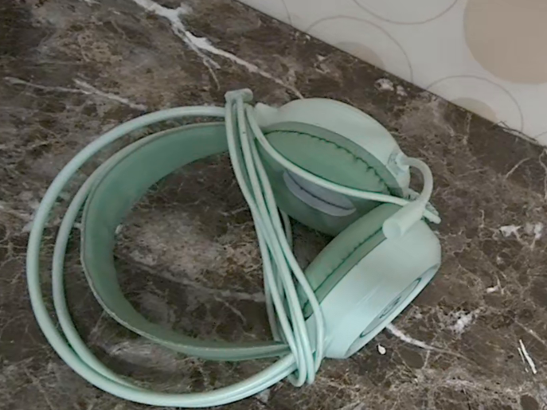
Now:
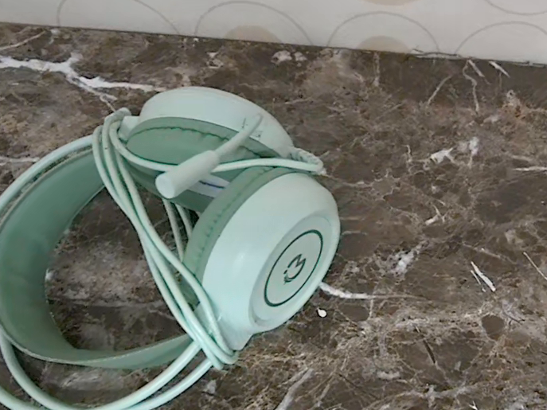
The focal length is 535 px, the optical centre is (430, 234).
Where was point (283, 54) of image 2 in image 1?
[386, 82]
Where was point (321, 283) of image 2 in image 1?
[390, 322]
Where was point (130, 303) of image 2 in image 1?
[197, 284]
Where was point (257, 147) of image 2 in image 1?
[391, 183]
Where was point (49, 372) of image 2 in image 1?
[99, 334]
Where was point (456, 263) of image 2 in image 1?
[507, 336]
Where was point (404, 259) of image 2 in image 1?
[463, 320]
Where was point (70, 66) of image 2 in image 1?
[178, 16]
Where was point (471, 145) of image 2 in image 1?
[536, 229]
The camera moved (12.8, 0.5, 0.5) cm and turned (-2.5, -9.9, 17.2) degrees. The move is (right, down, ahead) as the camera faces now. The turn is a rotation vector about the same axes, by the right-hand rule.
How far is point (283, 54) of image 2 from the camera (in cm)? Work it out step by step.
Match in image 1: (386, 82)
Lens distortion: small, but non-square pixels can throw off triangulation
Depth by eye ≈ 45.4 cm
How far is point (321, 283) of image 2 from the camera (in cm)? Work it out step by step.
Match in image 1: (390, 322)
Lens distortion: small, but non-square pixels can throw off triangulation
Depth by eye ≈ 38.3 cm
